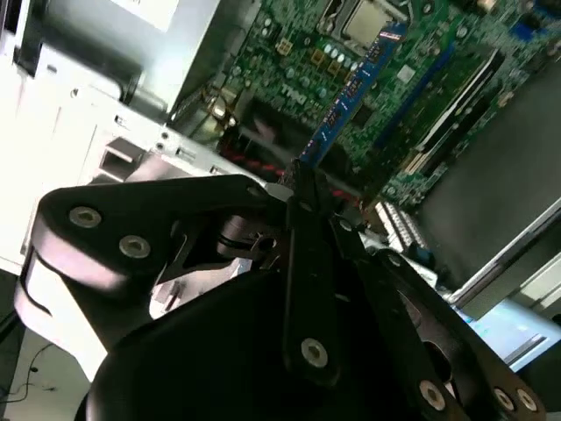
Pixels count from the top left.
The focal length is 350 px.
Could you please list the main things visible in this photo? A black gripper, a blue memory stick, a green circuit board and a metal computer case are visible.
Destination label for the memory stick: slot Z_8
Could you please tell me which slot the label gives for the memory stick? Slot Z_8
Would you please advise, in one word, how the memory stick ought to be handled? Gently
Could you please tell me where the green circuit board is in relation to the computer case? The green circuit board is inside the computer case.
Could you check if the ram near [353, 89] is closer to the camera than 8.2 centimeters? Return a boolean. false
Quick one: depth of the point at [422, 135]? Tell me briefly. About 28.1 centimeters.
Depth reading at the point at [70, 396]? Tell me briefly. 176.9 centimeters, roughly.
